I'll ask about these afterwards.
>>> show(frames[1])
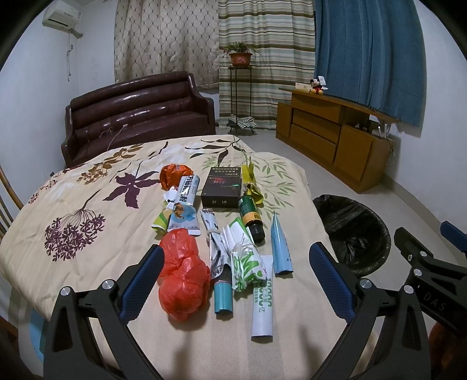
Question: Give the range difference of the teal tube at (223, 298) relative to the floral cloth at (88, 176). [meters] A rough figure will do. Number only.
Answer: -0.21

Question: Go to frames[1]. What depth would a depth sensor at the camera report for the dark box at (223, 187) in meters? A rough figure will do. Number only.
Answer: 0.27

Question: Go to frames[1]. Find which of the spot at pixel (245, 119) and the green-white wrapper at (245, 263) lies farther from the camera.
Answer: spot at pixel (245, 119)

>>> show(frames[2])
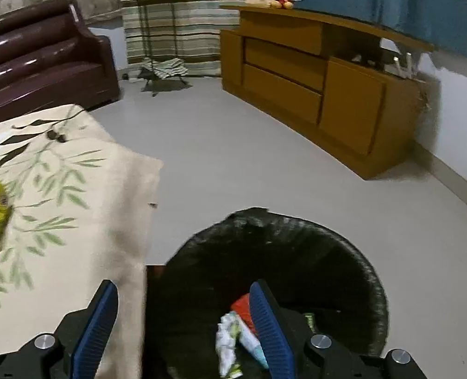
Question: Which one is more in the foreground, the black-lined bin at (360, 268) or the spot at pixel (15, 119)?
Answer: black-lined bin at (360, 268)

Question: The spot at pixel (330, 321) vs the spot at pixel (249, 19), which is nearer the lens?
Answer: spot at pixel (330, 321)

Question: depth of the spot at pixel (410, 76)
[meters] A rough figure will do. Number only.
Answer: 1.04

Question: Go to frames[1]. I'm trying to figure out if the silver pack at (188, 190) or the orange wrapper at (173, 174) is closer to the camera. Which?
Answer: silver pack

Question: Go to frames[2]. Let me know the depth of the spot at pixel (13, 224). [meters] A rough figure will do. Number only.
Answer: 0.18

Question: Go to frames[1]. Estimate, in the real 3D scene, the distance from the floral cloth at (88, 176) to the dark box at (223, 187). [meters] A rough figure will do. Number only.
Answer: 0.39

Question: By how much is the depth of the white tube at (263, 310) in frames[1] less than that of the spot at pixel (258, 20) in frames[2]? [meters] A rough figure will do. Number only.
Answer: 1.29

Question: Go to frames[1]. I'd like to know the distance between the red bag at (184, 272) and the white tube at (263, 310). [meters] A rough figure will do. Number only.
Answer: 0.08

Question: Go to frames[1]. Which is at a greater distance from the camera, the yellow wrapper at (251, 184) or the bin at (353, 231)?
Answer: bin

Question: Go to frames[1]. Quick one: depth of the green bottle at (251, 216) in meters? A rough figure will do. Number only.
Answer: 0.22

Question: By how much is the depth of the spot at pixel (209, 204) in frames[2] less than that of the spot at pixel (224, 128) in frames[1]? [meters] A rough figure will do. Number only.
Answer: 1.44

